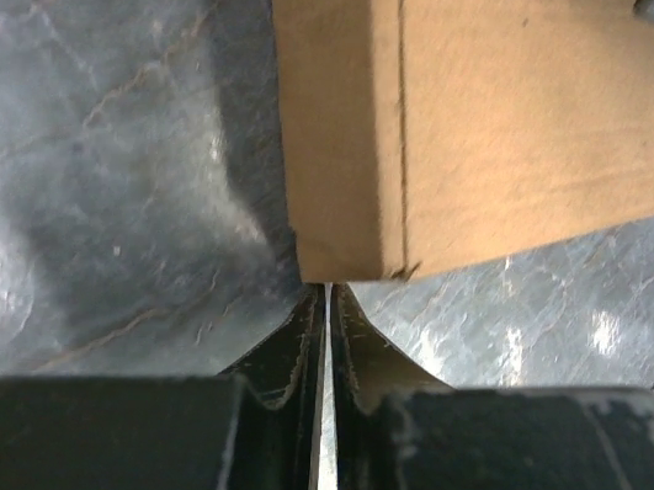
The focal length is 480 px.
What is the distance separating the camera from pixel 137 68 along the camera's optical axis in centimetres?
11.4

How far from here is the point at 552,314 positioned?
0.710 ft

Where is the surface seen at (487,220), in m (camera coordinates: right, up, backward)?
(0.036, 0.005, -0.109)

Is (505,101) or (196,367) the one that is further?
(196,367)

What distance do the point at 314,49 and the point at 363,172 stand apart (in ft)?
0.105

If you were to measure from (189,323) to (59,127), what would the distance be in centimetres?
5.9

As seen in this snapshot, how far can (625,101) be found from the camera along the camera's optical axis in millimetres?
122

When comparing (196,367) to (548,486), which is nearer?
(548,486)

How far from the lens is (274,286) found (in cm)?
14.5

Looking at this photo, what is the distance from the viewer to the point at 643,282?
248 mm

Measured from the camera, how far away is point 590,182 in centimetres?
12.3

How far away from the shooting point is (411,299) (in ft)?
0.568

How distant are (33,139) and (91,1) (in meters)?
0.033

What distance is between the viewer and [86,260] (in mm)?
119

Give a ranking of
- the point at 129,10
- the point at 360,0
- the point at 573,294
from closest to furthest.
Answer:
the point at 360,0, the point at 129,10, the point at 573,294

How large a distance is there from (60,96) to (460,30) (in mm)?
88

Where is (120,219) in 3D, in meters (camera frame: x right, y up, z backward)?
(-0.051, 0.006, -0.120)

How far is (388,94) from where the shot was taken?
3.59 inches

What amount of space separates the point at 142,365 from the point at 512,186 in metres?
0.106

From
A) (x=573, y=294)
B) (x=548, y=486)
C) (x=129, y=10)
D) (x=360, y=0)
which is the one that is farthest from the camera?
(x=573, y=294)

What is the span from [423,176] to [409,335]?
0.303 feet

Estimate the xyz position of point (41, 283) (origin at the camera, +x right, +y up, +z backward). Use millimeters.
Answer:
(-68, -9, -115)

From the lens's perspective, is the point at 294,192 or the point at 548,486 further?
the point at 294,192
